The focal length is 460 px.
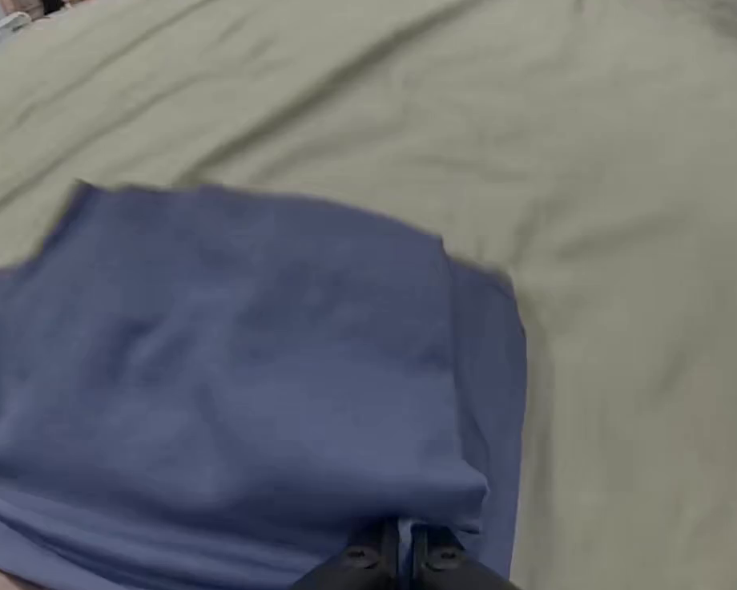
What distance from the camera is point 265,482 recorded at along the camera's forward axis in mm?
99

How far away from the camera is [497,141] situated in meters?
0.236

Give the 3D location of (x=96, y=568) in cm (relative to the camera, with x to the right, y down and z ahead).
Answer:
(-8.0, 7.5, 10.0)

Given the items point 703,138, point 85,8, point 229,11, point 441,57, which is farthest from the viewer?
point 85,8

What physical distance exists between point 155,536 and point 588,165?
0.820 feet

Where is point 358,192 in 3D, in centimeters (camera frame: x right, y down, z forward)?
(-0.5, -4.9, 21.5)

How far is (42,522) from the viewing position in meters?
0.101

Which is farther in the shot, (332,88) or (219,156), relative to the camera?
(332,88)

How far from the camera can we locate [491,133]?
24.1 centimetres

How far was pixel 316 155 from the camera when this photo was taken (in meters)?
0.238

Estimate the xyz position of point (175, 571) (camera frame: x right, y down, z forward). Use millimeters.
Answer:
(-52, 71, 99)

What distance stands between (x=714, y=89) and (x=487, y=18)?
213 mm

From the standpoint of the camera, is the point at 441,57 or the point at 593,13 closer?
the point at 441,57

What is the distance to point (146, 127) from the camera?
0.283 metres

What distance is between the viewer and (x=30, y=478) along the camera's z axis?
0.351ft

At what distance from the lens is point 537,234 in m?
0.191

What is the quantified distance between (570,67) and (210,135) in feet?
0.857

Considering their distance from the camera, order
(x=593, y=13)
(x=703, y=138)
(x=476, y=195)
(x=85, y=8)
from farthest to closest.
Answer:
(x=85, y=8) → (x=593, y=13) → (x=703, y=138) → (x=476, y=195)

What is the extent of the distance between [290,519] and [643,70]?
0.398 metres

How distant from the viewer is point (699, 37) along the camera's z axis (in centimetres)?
37.5

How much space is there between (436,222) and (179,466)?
0.470 feet

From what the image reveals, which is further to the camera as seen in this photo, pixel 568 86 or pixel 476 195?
pixel 568 86

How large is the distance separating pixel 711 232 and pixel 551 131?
107 mm
